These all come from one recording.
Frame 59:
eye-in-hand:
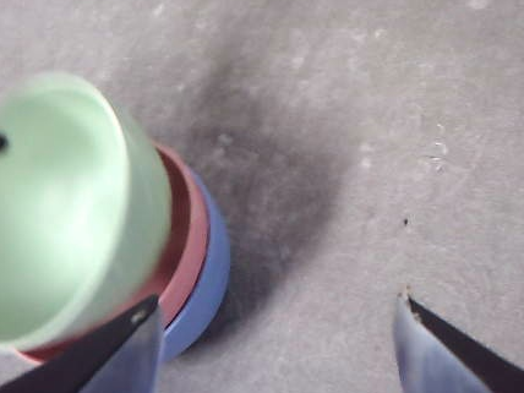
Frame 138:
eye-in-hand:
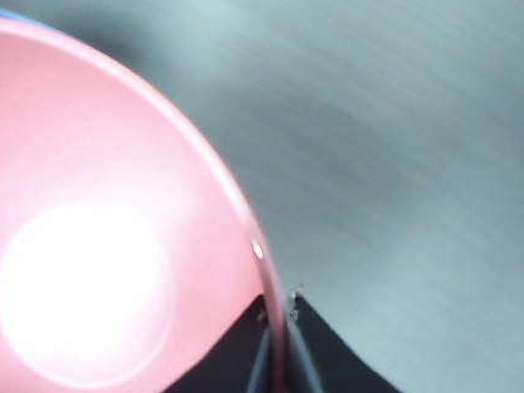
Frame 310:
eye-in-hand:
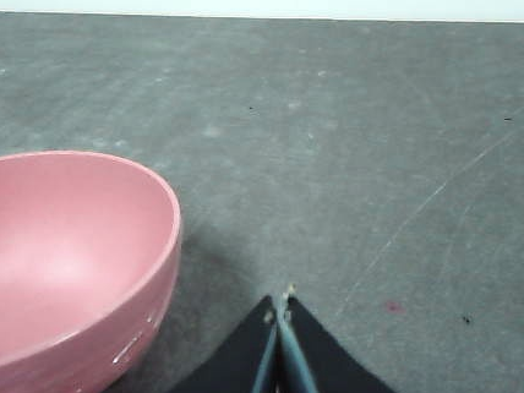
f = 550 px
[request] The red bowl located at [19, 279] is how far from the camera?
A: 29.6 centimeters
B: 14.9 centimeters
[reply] A
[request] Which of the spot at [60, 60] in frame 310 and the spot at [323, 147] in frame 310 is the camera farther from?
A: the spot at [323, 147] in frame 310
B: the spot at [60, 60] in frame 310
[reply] B
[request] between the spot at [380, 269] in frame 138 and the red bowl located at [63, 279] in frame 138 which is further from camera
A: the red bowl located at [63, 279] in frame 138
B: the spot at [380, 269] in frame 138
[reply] B
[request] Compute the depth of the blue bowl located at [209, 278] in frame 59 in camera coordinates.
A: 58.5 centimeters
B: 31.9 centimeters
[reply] B
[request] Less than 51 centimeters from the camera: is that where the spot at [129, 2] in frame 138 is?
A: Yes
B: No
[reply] A
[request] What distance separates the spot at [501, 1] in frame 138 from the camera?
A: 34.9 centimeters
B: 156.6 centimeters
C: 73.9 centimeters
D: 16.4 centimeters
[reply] A
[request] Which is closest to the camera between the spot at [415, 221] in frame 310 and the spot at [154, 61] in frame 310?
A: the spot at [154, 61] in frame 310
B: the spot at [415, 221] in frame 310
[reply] B
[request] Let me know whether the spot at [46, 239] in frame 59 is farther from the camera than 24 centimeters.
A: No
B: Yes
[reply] B
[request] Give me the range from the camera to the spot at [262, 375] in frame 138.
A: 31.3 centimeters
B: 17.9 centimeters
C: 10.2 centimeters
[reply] C
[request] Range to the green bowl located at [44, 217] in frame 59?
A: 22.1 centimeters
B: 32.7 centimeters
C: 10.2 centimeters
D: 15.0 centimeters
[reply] B
